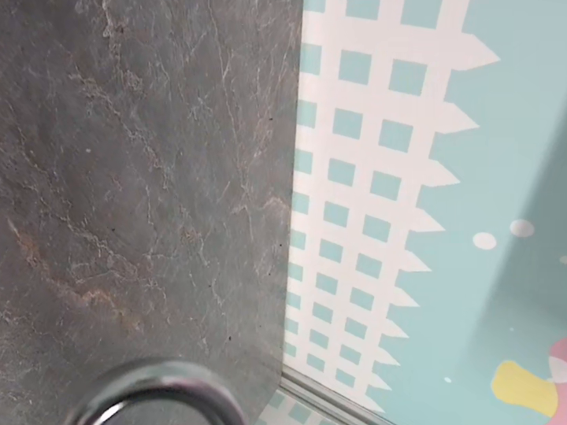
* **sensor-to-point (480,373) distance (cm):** 72.7
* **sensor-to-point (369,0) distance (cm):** 53.1
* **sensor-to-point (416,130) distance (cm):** 58.3
